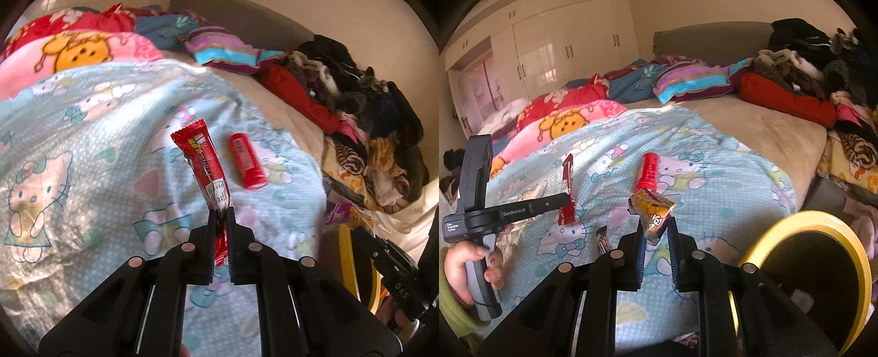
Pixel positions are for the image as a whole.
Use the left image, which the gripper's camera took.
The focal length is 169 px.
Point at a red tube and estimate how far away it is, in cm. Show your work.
Pixel: (246, 161)
Opposite edges: (236, 166), (257, 156)
Size in pixels = sqrt((257 - 236)^2 + (166 - 156)^2) = 23 px
Physical size: about 3.4 cm
Depth = focal length * physical size / size in pixels = 169 * 3.4 / 23 = 25.0 cm
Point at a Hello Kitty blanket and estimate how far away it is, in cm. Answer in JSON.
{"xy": [82, 143], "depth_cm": 14.6}
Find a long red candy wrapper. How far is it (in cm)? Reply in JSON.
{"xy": [202, 162], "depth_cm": 12.2}
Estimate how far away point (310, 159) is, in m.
0.367
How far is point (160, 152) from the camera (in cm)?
19.0
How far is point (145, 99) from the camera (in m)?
0.241
